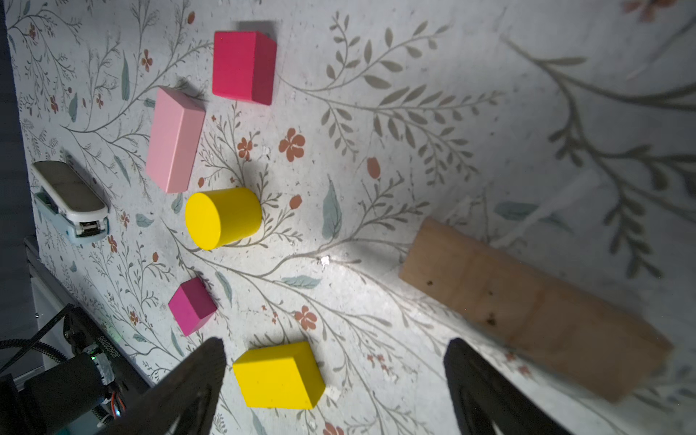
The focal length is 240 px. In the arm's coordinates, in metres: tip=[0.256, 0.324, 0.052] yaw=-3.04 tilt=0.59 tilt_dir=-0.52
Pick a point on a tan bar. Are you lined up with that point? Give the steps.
Tan bar: at (535, 308)
Spot straight below the gripper: (368, 305)
Offset right in the image ~ 0.065 m
Offset up in the image ~ 0.020 m
Image right, in the arm's axes = (cos(yaw), sin(yaw)) = (cos(-3.04), sin(-3.04)) = (-0.995, -0.101)
Image up, in the arm's axes = (-sin(yaw), cos(yaw)) = (0.101, -0.995)
Move = offset right * image right + offset up * image up = 0.065 * (-0.995, -0.101) + 0.020 * (0.101, -0.995) = (-0.063, -0.026) m
Target = tip + move = (0.256, 0.324) + (-0.063, -0.026) = (0.193, 0.298) m
Length of the move = sqrt((-0.063)**2 + (-0.026)**2) = 0.068 m
Lined up (within 0.02 m)? 0.068 >= 0.02, so no
